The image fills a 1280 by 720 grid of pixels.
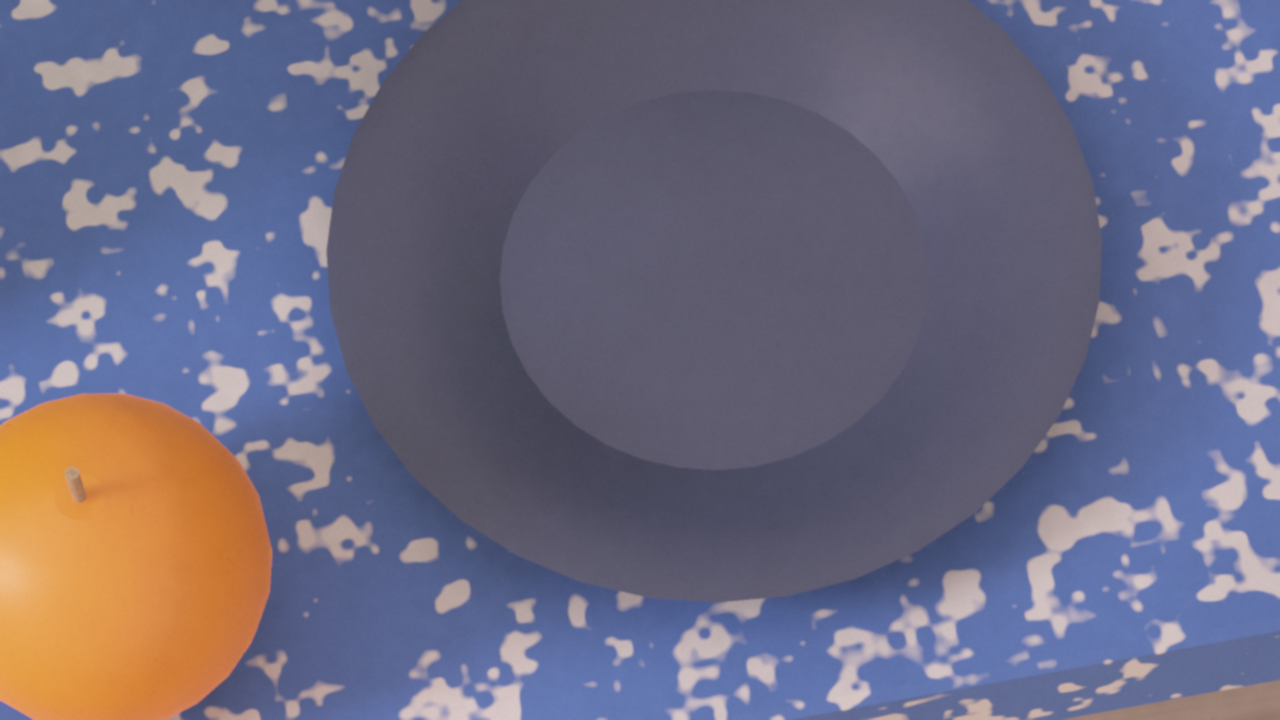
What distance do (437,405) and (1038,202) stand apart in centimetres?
12.5

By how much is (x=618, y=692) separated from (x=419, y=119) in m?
0.124

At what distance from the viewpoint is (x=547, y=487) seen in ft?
2.684

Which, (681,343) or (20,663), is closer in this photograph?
(20,663)

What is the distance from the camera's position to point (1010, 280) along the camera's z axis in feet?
2.743

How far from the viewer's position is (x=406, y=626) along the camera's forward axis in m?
0.819

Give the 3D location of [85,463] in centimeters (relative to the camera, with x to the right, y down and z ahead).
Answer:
(-10.0, 1.9, 77.2)

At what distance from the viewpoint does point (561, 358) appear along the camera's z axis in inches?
33.03

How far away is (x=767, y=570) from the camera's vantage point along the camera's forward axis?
80.5 cm

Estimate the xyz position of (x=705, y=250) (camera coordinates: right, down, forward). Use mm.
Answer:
(13, -22, 849)

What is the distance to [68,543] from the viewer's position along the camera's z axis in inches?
30.13

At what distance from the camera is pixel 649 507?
2.682 feet

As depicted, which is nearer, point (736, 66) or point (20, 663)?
point (20, 663)

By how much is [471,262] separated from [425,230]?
0.011m

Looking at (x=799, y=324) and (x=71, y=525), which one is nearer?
(x=71, y=525)

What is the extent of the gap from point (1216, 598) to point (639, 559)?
0.363ft

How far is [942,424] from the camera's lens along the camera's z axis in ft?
2.701
